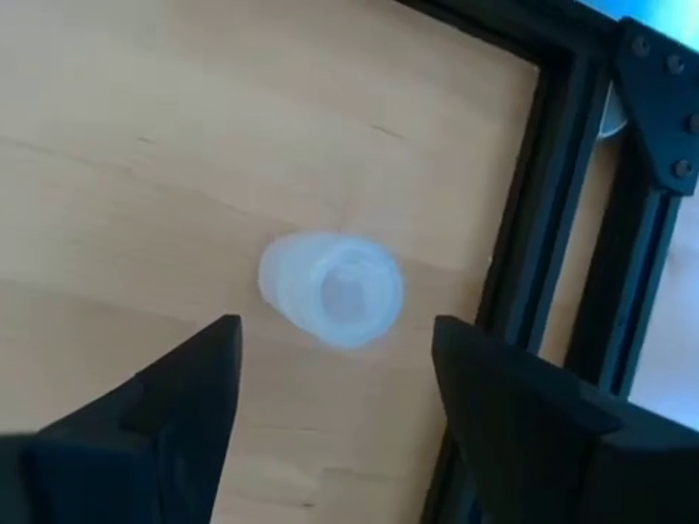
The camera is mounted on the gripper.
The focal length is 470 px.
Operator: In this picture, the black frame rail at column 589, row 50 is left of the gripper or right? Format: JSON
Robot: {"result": "right"}
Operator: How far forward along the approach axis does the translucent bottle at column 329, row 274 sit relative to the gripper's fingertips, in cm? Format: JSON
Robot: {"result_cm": 2.7}
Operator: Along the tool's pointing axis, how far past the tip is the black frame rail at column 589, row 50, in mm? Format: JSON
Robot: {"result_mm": 125}
